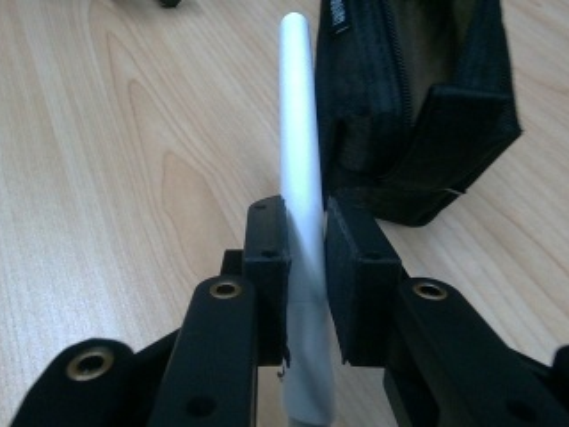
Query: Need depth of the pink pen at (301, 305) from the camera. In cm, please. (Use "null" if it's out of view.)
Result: null
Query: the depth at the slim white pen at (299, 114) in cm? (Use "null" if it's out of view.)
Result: ~13.1 cm
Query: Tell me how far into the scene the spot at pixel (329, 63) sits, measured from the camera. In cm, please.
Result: ~13.8 cm
